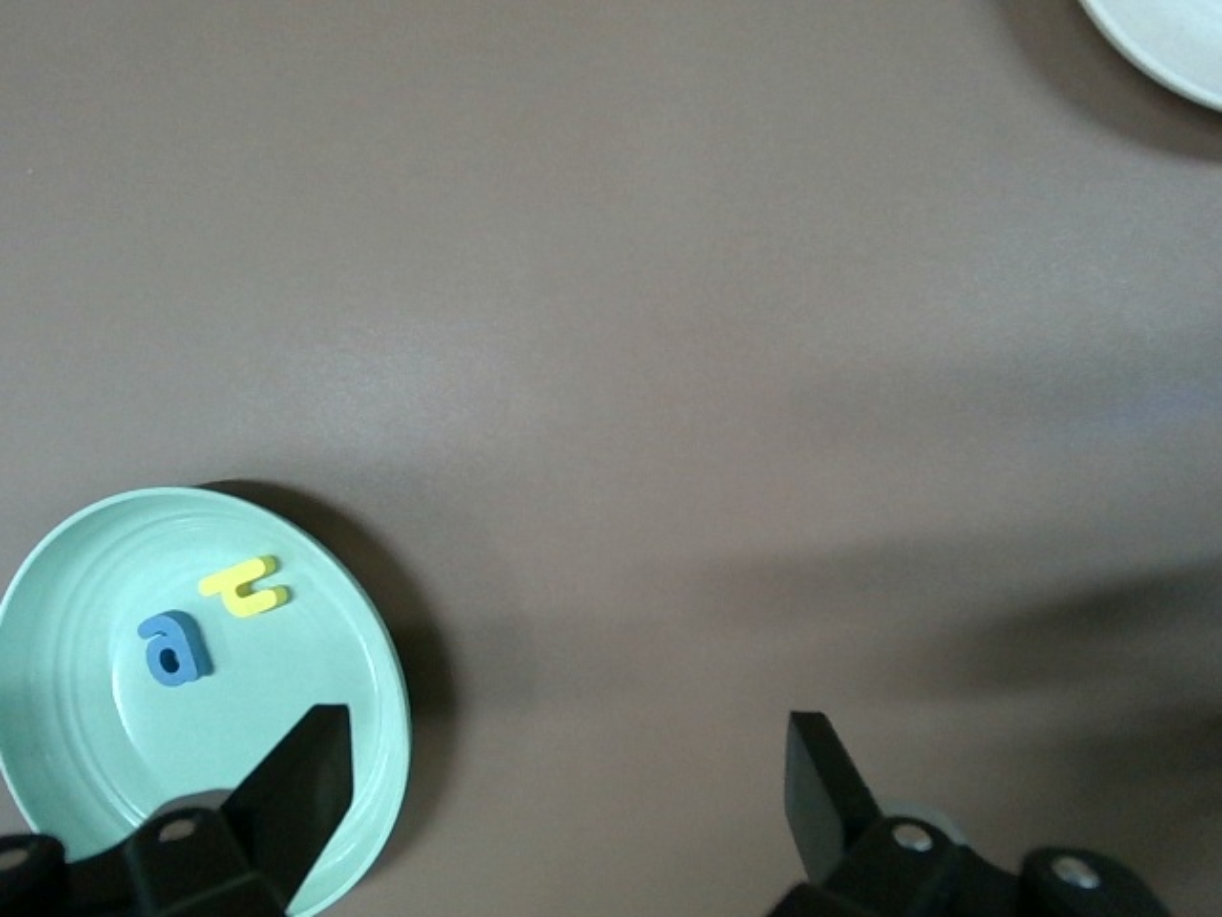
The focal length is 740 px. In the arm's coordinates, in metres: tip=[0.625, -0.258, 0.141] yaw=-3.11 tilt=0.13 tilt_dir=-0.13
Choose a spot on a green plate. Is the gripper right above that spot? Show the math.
Green plate: pixel (75, 572)
Where the gripper would land: (639, 592)
Offset right in the image ≈ -0.254 m
Offset up in the image ≈ 0.008 m
Image right, in the arm's axes = (cos(yaw), sin(yaw)) = (cos(-3.11), sin(-3.11)) = (-1.000, -0.032)
Image up, in the arm's axes = (-sin(yaw), cos(yaw)) = (0.032, -1.000)
Move = offset right * image right + offset up * image up = -0.254 * (-1.000, -0.032) + 0.008 * (0.032, -1.000) = (0.254, 0.000) m
Goal = tip + move = (0.625, -0.258) + (0.254, 0.000) = (0.879, -0.258) m
Distance to move = sqrt(0.254^2 + 0.000^2) = 0.254 m
Lined up (within 0.02 m)? 0.254 >= 0.02, so no
